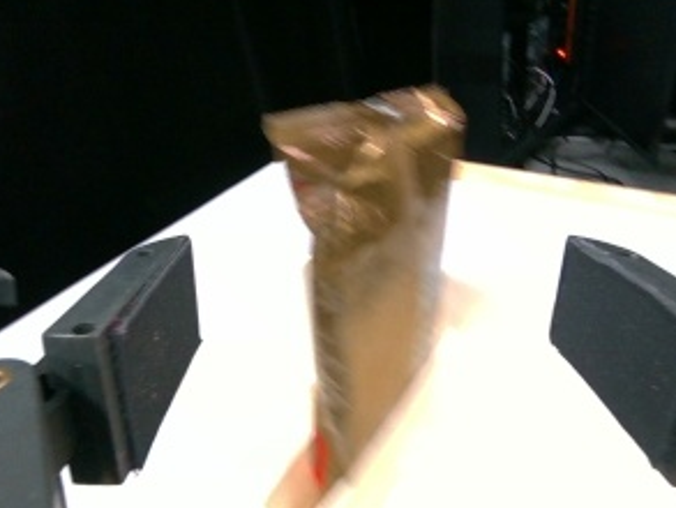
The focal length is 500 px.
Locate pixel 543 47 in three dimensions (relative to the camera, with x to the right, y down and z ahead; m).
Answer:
(0.739, -0.745, 1.797)

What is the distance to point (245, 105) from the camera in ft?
4.481

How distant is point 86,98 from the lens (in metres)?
1.055

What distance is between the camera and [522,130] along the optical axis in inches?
73.13

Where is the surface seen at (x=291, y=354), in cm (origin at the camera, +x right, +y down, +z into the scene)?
(-3.3, 7.2, 35.9)

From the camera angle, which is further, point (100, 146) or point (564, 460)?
point (100, 146)

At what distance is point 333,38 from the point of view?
4.698ft

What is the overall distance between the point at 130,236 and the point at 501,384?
1098mm

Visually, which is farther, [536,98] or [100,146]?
[536,98]

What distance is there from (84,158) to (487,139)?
120.8 centimetres

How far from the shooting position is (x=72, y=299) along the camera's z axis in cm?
47.0

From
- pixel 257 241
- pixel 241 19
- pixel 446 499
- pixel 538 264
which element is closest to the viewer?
pixel 446 499

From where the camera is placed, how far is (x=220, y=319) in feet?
1.334

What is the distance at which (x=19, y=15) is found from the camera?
3.031 ft

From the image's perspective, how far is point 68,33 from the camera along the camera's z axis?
99.3cm

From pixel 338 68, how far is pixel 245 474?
1.373m

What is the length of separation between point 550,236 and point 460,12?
3.869 feet

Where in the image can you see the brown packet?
[367,282]
